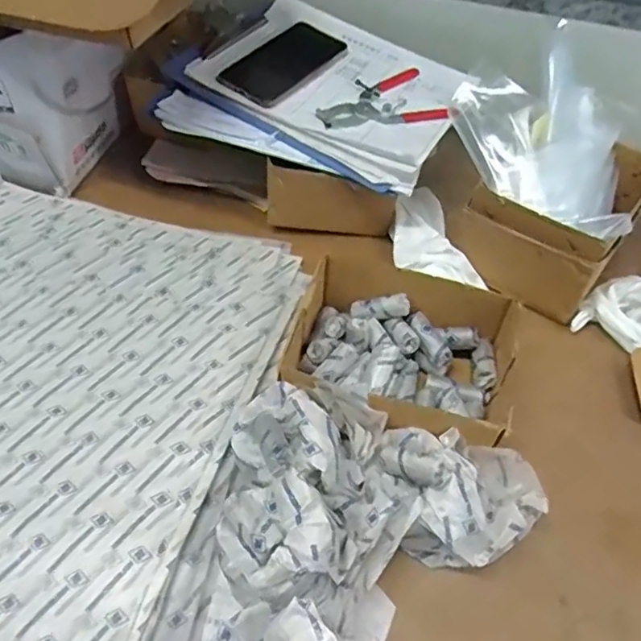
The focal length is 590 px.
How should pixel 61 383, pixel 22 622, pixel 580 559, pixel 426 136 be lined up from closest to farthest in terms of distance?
pixel 22 622
pixel 580 559
pixel 61 383
pixel 426 136

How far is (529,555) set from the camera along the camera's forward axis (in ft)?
1.64

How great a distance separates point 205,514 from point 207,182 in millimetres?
428

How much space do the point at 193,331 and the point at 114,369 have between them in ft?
0.28

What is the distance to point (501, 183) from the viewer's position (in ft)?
2.05

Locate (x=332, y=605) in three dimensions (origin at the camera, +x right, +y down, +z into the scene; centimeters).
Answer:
(1.0, 21.9, 45.4)

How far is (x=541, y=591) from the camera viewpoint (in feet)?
1.58

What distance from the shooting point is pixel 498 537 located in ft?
1.47

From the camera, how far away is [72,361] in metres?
0.58

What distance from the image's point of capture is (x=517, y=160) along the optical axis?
2.058ft

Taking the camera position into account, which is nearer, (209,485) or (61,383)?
(209,485)

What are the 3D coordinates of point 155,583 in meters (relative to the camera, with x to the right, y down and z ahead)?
(-0.128, 0.205, 0.460)

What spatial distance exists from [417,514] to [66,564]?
0.28 metres

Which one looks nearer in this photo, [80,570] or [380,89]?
[80,570]

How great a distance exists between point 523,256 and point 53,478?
0.51m

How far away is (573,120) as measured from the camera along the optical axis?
0.69 metres

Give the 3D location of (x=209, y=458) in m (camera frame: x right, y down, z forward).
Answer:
(-0.098, 0.122, 0.520)

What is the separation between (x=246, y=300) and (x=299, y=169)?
156 millimetres

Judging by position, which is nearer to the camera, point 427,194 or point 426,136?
point 426,136

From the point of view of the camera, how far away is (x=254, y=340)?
610 millimetres

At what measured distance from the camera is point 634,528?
51.1 centimetres

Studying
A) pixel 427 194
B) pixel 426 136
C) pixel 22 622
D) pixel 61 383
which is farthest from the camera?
pixel 427 194

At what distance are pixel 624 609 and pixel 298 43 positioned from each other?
2.280ft
